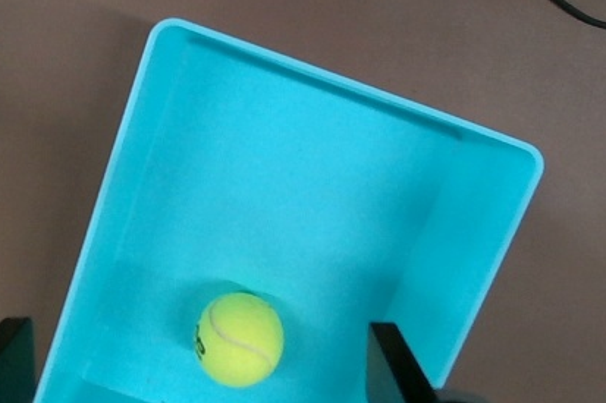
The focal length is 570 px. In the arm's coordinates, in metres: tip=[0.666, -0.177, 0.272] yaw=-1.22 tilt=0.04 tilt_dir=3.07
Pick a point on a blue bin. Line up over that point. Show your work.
Blue bin: pixel (270, 176)
Spot straight below the gripper: (231, 152)
Error right in the image ≈ 0.029 m
Error up in the image ≈ -0.019 m
Image right, in the arm's axes = (cos(yaw), sin(yaw)) = (cos(-1.22), sin(-1.22)) = (0.344, -0.939)
Image up, in the arm's axes = (-sin(yaw), cos(yaw)) = (0.939, 0.344)
Move = error right × image right + error up × image up = 0.029 × (0.344, -0.939) + (-0.019) × (0.939, 0.344) = (-0.008, -0.034) m
Target = tip + move = (0.666, -0.177) + (-0.008, -0.034) = (0.658, -0.211) m
Length of the move = √((-0.008)² + (-0.034)²) = 0.035 m
Already lined up (within 0.02 m)? 0.035 ≥ 0.02, so no
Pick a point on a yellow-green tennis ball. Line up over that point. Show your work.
Yellow-green tennis ball: pixel (236, 337)
Spot straight below the gripper: (231, 152)
Error right in the image ≈ 0.003 m
Error up in the image ≈ -0.119 m
Image right, in the arm's axes = (cos(yaw), sin(yaw)) = (cos(-1.22), sin(-1.22)) = (0.344, -0.939)
Image up, in the arm's axes = (-sin(yaw), cos(yaw)) = (0.939, 0.344)
Move = error right × image right + error up × image up = 0.003 × (0.344, -0.939) + (-0.119) × (0.939, 0.344) = (-0.111, -0.044) m
Target = tip + move = (0.666, -0.177) + (-0.111, -0.044) = (0.555, -0.221) m
Length of the move = √((-0.111)² + (-0.044)²) = 0.119 m
Already lined up (within 0.02 m)? 0.119 ≥ 0.02, so no
